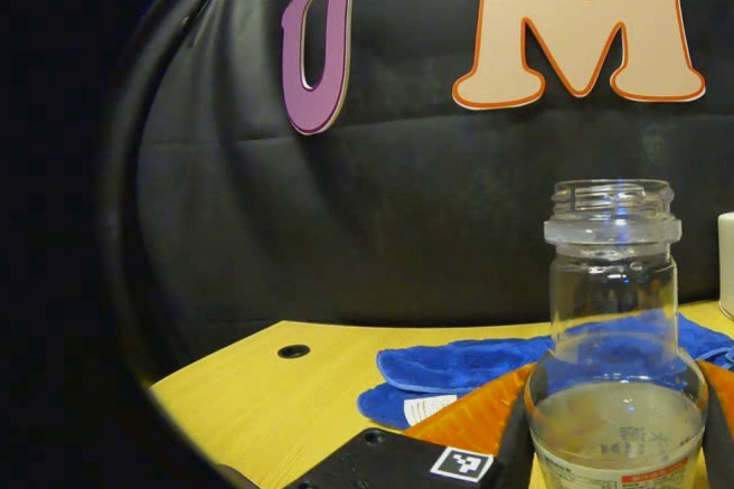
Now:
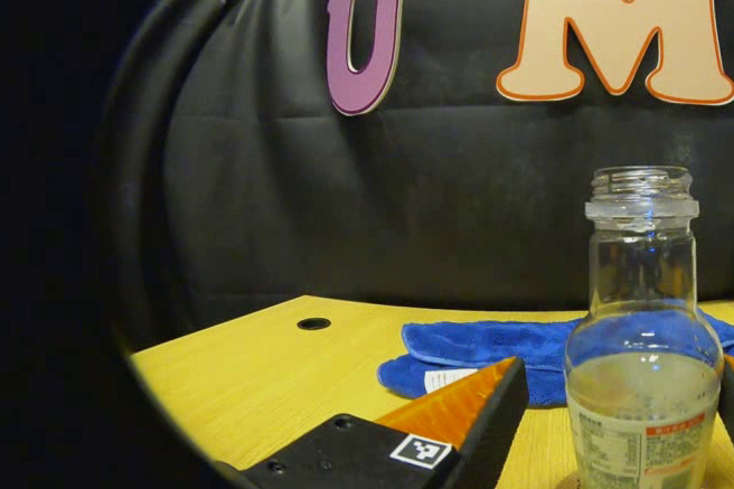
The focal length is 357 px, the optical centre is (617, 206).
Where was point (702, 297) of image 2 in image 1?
[682, 305]
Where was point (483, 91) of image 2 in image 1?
[440, 101]
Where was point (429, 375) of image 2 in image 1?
[408, 404]
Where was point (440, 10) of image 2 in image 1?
[392, 18]
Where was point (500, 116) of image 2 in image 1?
[460, 126]
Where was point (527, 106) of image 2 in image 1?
[486, 114]
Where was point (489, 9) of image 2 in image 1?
[443, 14]
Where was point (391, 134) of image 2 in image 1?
[350, 152]
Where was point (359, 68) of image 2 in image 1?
[313, 85]
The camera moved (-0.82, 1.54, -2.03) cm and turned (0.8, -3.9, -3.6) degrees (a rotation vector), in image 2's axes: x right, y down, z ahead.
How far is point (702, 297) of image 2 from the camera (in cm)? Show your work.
Same point in image 1: (682, 305)
Lens distortion: too large to triangulate
Depth ≈ 54.4 cm
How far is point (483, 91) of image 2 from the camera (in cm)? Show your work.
Same point in image 1: (440, 101)
Lens distortion: too large to triangulate
Depth ≈ 45.6 cm
